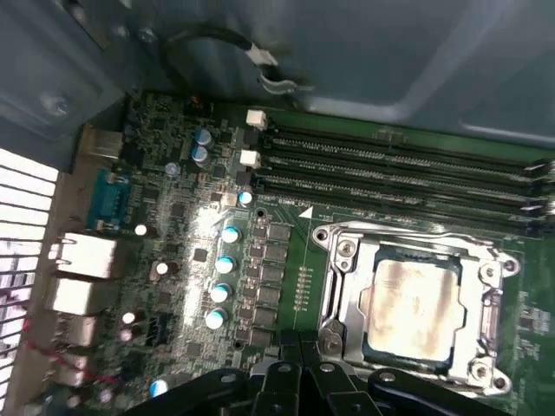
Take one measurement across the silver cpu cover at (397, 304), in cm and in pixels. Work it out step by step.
Physical size ≈ 8.3 cm
Endpoints: (324, 296), (497, 317)
Apparent size = sqrt((497 - 324)^2 + (317 - 296)^2) = 174 px
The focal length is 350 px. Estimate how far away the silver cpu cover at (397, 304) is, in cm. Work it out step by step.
Depth = focal length * physical size / apparent size = 350 * 8.3 / 174 = 16.7 cm
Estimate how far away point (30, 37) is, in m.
0.093
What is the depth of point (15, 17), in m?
0.087
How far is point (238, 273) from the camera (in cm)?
17.3
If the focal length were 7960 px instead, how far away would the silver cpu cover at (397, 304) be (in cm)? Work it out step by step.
Depth = focal length * physical size / apparent size = 7960 * 8.3 / 174 = 379.7 cm
